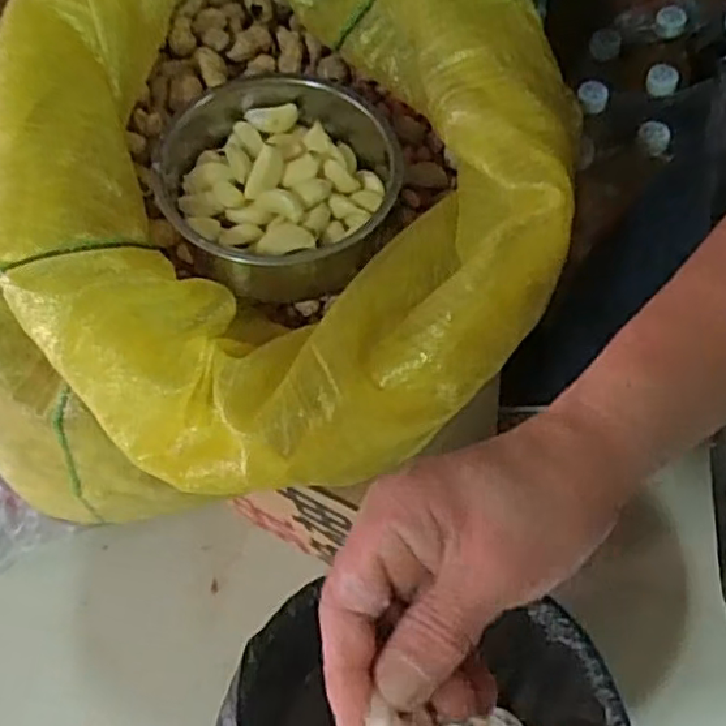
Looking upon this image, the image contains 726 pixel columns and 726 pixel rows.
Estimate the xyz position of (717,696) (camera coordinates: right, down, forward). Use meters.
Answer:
(0.318, 0.300, 0.699)

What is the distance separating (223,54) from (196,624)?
0.56m

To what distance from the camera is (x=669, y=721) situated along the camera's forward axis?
703 millimetres

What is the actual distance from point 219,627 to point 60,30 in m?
0.58

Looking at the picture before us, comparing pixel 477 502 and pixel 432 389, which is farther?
pixel 432 389

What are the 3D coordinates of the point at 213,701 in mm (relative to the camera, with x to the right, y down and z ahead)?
(-146, 331, 785)

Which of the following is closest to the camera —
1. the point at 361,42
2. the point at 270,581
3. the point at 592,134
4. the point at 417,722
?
the point at 417,722

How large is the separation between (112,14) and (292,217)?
0.15 m

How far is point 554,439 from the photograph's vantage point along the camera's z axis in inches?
11.28

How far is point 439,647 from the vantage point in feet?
0.89

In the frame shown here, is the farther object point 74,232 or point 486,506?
point 74,232

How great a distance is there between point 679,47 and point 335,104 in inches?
19.97

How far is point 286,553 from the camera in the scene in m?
0.82

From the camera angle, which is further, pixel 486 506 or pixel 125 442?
pixel 125 442

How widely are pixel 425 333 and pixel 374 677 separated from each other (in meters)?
0.17

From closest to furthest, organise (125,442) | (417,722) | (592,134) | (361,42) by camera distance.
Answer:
(417,722) → (125,442) → (361,42) → (592,134)

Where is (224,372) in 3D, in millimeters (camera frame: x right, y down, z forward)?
(-64, 4, 380)

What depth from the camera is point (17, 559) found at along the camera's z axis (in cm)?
85.4

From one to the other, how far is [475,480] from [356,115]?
0.26m

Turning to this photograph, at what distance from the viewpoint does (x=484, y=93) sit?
427 mm

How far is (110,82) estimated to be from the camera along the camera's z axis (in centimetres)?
44.3

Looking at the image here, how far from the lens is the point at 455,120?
426mm

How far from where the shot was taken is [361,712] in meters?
0.27
